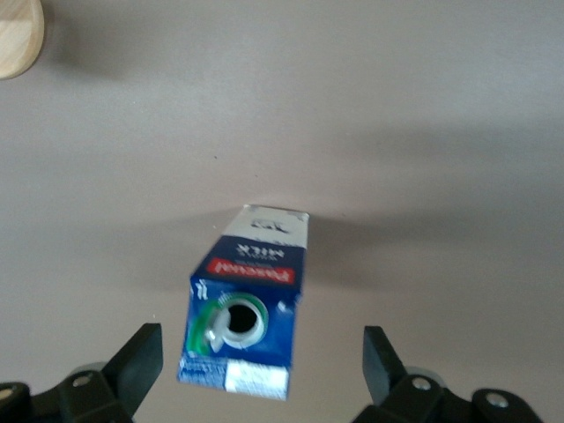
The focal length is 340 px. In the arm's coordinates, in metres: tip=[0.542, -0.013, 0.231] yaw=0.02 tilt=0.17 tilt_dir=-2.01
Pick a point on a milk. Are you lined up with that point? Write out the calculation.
Milk: pixel (246, 303)
Spot straight below the gripper: (272, 302)
Error right in the image ≈ -0.016 m
Error up in the image ≈ -0.001 m
Image right, in the arm's axes = (cos(yaw), sin(yaw)) = (cos(0.02), sin(0.02)) = (1.000, 0.020)
Image up, in the arm's axes = (-sin(yaw), cos(yaw)) = (-0.020, 1.000)
Move = error right × image right + error up × image up = -0.016 × (1.000, 0.020) + (-0.001) × (-0.020, 1.000) = (-0.016, -0.001) m
New position = tip + move = (0.542, -0.013) + (-0.016, -0.001) = (0.526, -0.014) m
Length of the move = √((-0.016)² + (-0.001)²) = 0.016 m
Lined up (within 0.02 m)? 0.016 < 0.02, so yes
